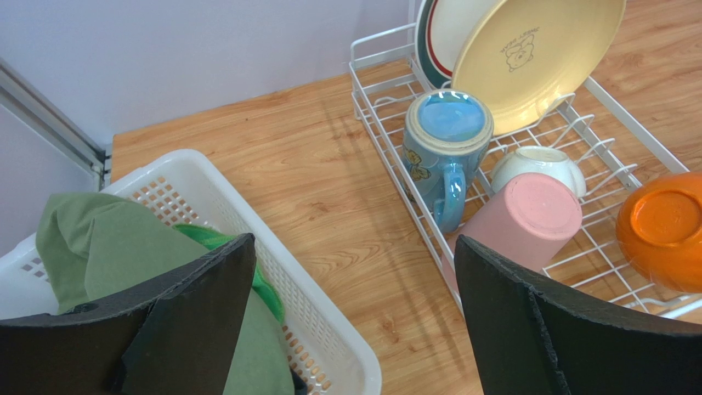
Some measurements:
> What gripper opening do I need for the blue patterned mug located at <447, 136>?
~74 mm
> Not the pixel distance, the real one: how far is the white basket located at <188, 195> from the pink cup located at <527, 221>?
~378 mm
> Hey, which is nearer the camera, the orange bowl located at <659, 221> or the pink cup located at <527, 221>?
the pink cup
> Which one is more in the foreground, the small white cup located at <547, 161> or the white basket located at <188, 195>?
the small white cup
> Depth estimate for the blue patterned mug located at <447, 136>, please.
~328 mm
